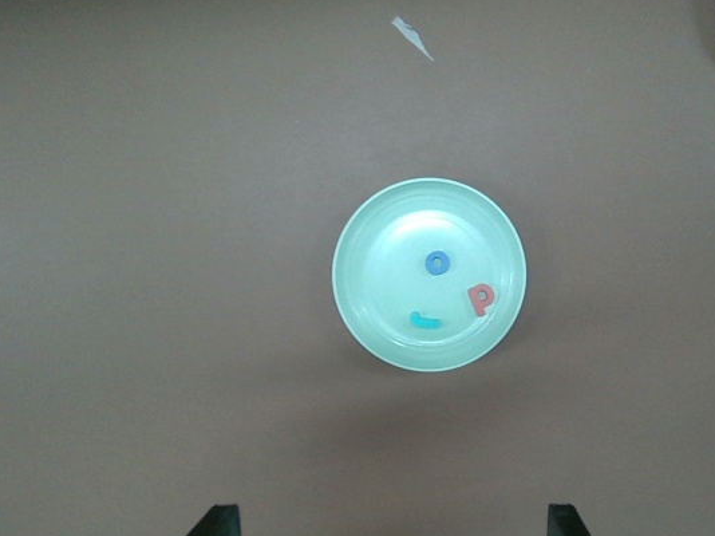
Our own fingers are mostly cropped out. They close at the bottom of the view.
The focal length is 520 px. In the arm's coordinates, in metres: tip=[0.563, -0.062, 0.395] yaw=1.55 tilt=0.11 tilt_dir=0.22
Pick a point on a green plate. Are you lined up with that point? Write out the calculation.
Green plate: pixel (364, 227)
Where the gripper would land: (409, 306)
Error right in the image ≈ -0.044 m
Error up in the image ≈ 0.085 m
Image right, in the arm's axes = (cos(yaw), sin(yaw)) = (cos(1.55), sin(1.55)) = (0.021, 1.000)
Image up, in the arm's axes = (-sin(yaw), cos(yaw)) = (-1.000, 0.021)
Move = error right · image right + error up · image up = -0.044 · (0.021, 1.000) + 0.085 · (-1.000, 0.021) = (-0.086, -0.042) m
New position = tip + move = (0.563, -0.062) + (-0.086, -0.042) = (0.477, -0.104) m
Length of the move = √((-0.086)² + (-0.042)²) = 0.096 m
Lined up (within 0.02 m)? 0.096 ≥ 0.02, so no
